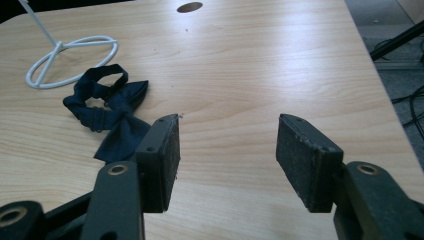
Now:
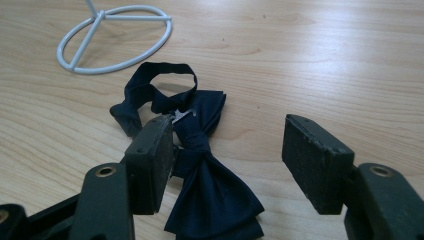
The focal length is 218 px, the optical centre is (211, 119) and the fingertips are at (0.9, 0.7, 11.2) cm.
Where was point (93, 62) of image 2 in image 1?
[55, 79]
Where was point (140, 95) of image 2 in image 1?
[86, 90]
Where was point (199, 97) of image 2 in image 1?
[129, 86]
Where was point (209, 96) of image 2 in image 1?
[137, 84]
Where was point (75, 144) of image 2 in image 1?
[38, 132]
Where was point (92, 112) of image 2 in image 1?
[53, 111]
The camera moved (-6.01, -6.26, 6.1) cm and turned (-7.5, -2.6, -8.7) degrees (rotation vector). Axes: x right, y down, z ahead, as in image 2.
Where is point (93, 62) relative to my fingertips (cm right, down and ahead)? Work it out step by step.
Match in image 1: (55, 79)
Lens distortion: small
Without the rotation = (55, 79) rotated by (7.5, 2.6, 8.7) degrees = (74, 27)
Disparity in y = 27 − 62 = -35 px
Pixels from centre = 27 − 119 = -92 px
Depth = (focal length × move down − pixels from centre × move ahead) / disparity = (218 × (-6.26) − (-92) × 6.1) / (-35) = (-1364.68 − (-561.2)) / (-35) = -803.48 / (-35) = 23.0 cm
Right of the camera = (x − centre x) × depth / focal length = (93 − 211) × 23.0 / 218 = -12.4 cm
Down from the camera = (y − centre y) × depth / focal length = (62 − 119) × 23.0 / 218 = -6.0 cm
Offset = (right, down, depth) − fingertips = (-12.4, -6.0, 23.0) − (0.9, 0.7, 11.2) = (-13.3, -6.7, 11.8) cm
Is that point where the fingertips would close? no
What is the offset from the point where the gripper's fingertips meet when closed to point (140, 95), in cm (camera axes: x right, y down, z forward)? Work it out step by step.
Match in image 1: (86, 90)
Lens distortion: small
Without the rotation = (86, 90) rotated by (7.5, 2.6, 8.7) degrees = (103, 43)
Disparity in y = 43 − 95 = -52 px
Pixels from centre = 43 − 119 = -76 px
Depth = (focal length × move down − pixels from centre × move ahead) / disparity = (218 × (-6.26) − (-76) × 6.1) / (-52) = (-1364.68 − (-463.6)) / (-52) = -901.08 / (-52) = 17.3 cm
Right of the camera = (x − centre x) × depth / focal length = (140 − 211) × 17.3 / 218 = -5.6 cm
Down from the camera = (y − centre y) × depth / focal length = (95 − 119) × 17.3 / 218 = -1.9 cm
Offset = (right, down, depth) − fingertips = (-5.6, -1.9, 17.3) − (0.9, 0.7, 11.2) = (-6.5, -2.6, 6.1) cm
Is that point where the fingertips would close? no
